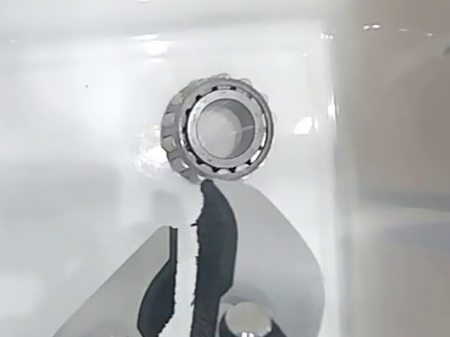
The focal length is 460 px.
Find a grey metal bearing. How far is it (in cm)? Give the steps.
Position in the image: (214, 124)
Opposite edges: (160, 131), (272, 125)
Size in pixels = √((272 - 160)² + (131 - 125)²) = 112 px
Physical size ≈ 3.9 cm
Depth = focal length · physical size / size in pixels = 460 · 3.9 / 112 = 16.0 cm
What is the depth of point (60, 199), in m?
0.17
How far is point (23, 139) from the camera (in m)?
0.16
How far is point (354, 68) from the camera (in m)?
0.16
